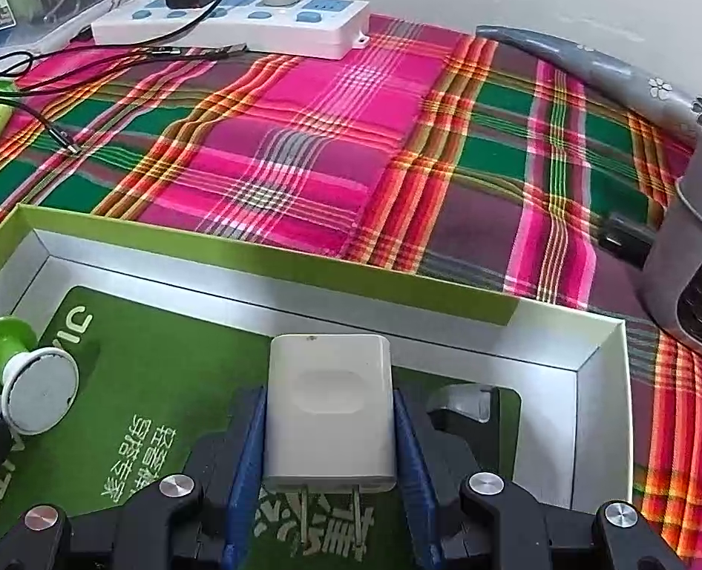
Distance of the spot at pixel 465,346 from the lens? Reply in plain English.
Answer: 0.155 m, roughly.
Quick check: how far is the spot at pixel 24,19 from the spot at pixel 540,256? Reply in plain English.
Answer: 0.590 m
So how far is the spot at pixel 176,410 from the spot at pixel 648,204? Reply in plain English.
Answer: approx 0.252 m
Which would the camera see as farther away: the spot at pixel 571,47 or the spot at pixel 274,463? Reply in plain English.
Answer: The spot at pixel 571,47, by depth.
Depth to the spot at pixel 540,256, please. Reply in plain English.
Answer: 0.186 m.
